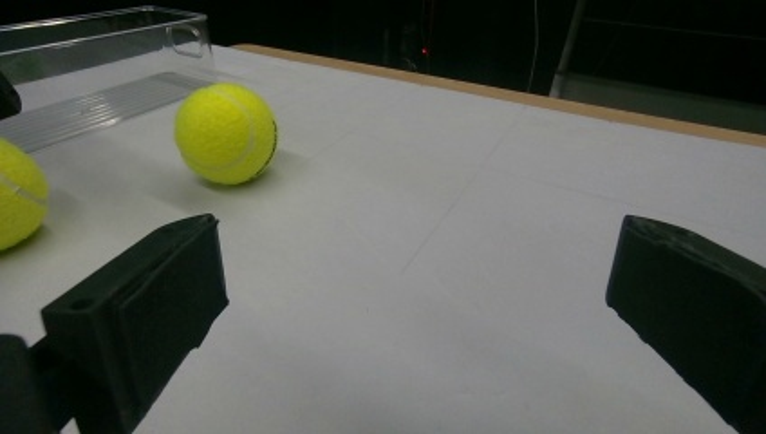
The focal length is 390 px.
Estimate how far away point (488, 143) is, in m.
0.33
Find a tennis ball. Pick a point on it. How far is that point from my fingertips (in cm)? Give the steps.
Where the fingertips would meet: at (413, 239), depth ≈ 11.2 cm
Tennis ball: at (224, 116), depth ≈ 23.5 cm
Forward = object depth - fingertip depth = 23.5 - 11.2 = 12.3 cm
Right of the fingertips ≈ -10.3 cm
Down from the fingertips ≈ -6.7 cm
Straight-line distance = sqrt(forward^2 + right^2 + down^2) = sqrt(12.3^2 + (-10.3)^2 + (-6.7)^2) = 17.4 cm
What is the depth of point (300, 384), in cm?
15.3
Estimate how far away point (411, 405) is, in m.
0.15
